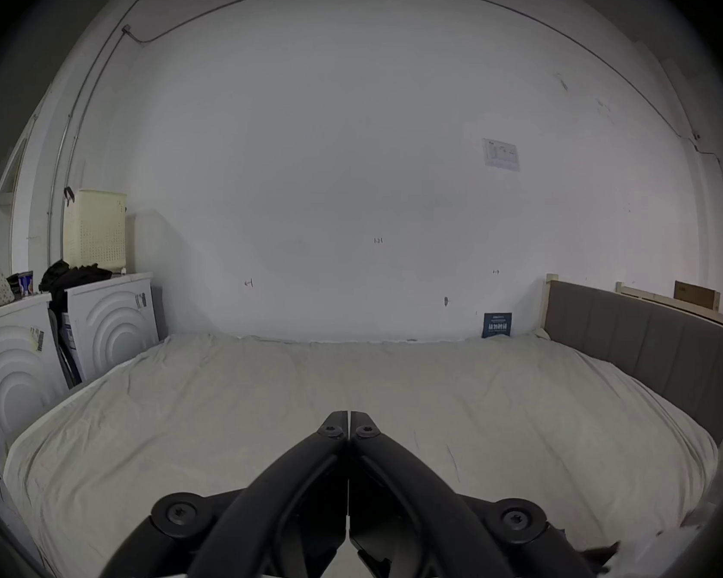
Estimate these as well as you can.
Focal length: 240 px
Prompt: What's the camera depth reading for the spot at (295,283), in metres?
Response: 1.145 metres

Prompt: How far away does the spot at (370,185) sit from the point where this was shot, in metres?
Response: 1.085 metres

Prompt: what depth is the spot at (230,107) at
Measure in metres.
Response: 1.001 metres

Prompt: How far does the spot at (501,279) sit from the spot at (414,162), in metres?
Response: 0.725 metres

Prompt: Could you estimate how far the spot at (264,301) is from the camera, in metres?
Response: 1.156 metres

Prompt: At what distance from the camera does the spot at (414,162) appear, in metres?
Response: 1.069 metres

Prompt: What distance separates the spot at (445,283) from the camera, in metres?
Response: 1.147 metres

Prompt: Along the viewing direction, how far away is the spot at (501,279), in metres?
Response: 1.143 metres

